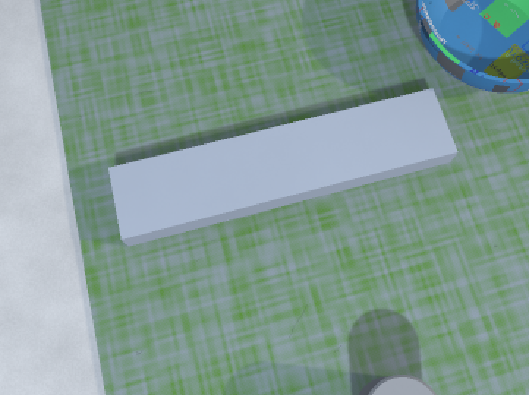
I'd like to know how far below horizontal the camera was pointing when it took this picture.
73 deg.

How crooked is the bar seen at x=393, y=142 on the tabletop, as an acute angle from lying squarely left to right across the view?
15 deg.

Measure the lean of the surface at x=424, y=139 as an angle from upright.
90 deg.

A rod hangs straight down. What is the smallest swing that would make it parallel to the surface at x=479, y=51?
90 deg.

